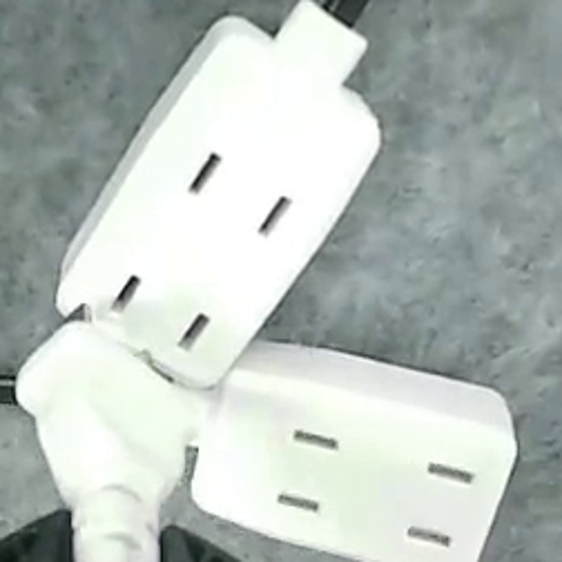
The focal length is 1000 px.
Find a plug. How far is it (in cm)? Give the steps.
Location: (241, 168)
Endpoints: (141, 130), (325, 240)
Apparent size = √((325 − 141)² + (240 − 130)²) = 214 px
Real size ≈ 3.1 cm
Depth = focal length × real size / apparent size = 1000 × 3.1 / 214 = 14.5 cm
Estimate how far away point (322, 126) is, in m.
0.140
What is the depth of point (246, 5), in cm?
15.0
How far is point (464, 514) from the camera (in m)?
0.162
